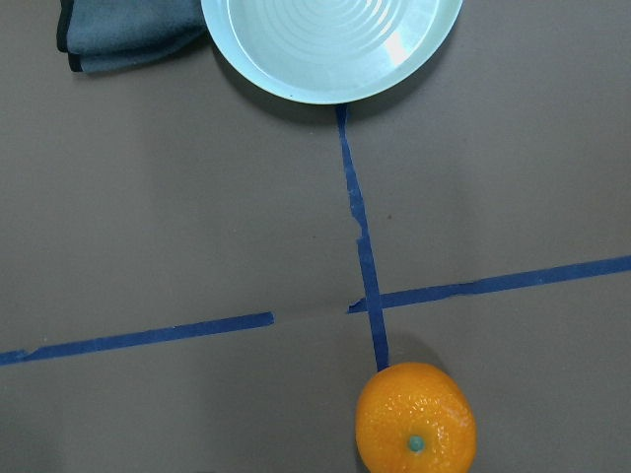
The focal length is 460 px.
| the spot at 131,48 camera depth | 13.4 in |
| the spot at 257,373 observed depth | 12.8 in |
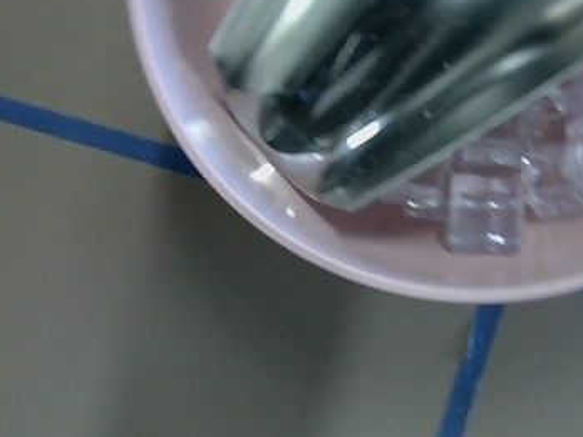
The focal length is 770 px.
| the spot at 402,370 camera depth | 12.1 in |
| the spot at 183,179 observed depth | 12.7 in |
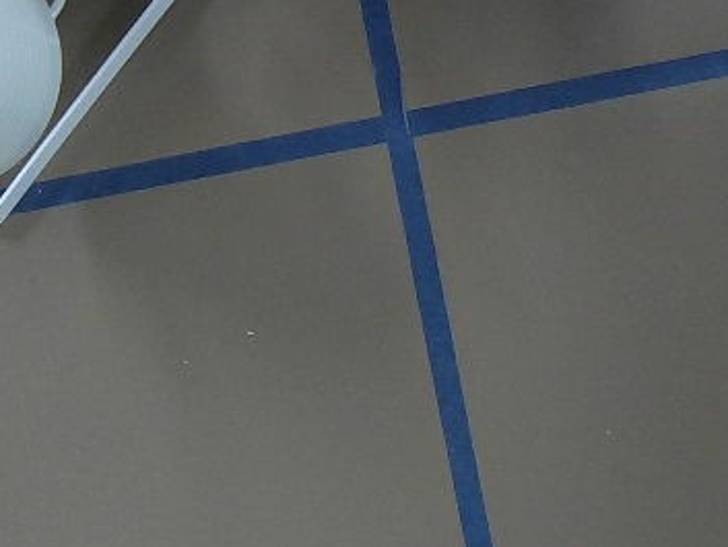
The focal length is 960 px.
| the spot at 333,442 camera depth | 13.7 in |
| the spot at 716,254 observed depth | 14.0 in |
